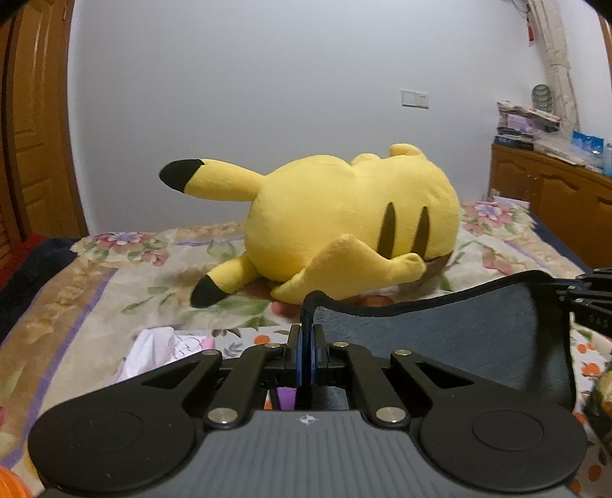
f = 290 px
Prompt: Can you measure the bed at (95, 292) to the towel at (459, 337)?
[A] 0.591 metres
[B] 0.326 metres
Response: A

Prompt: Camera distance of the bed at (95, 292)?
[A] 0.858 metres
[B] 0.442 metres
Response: B

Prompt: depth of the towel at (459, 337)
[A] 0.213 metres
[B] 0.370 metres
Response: A

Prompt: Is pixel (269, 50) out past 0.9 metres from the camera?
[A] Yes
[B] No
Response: A

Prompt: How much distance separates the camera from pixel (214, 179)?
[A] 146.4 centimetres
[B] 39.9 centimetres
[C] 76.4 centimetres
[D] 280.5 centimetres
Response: B

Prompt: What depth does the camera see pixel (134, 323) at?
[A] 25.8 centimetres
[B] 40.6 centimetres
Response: B

